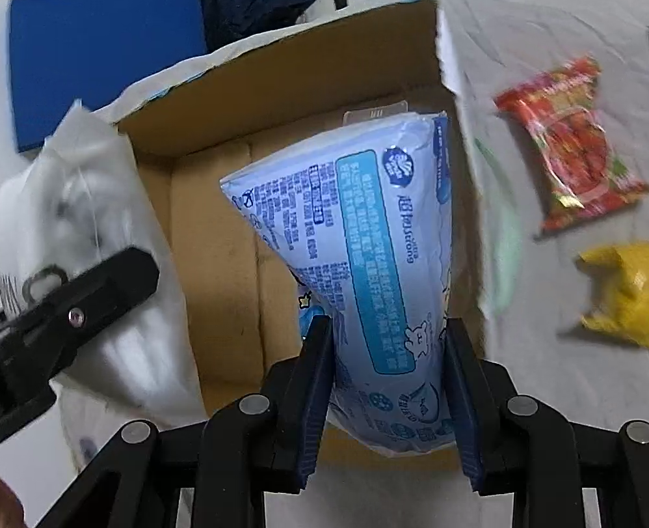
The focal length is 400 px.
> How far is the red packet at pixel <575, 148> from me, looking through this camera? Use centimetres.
21.6
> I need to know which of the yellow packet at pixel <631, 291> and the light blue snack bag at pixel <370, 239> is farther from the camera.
yellow packet
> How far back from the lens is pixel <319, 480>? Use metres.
0.331
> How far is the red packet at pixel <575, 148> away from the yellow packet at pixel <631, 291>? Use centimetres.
10.1
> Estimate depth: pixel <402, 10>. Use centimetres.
18.9
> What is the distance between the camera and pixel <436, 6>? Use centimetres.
18.2
